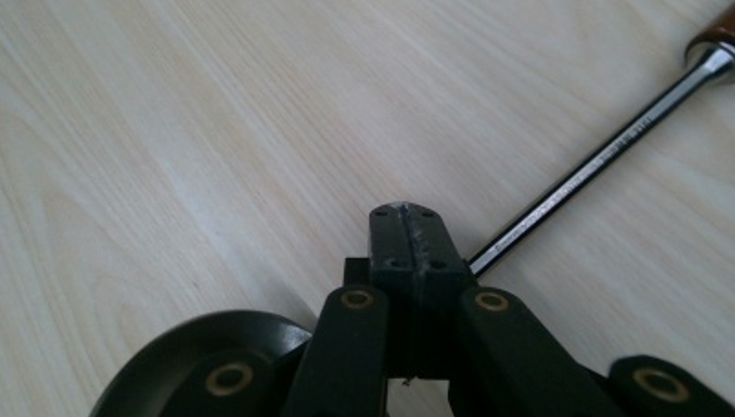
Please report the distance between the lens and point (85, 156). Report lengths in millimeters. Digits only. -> 142
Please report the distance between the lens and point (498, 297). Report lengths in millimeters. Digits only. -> 70
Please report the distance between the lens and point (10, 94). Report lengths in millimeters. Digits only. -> 153
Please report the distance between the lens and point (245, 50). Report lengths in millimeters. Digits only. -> 143
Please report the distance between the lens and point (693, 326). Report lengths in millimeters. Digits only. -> 106
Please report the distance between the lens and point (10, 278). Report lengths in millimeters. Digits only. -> 136
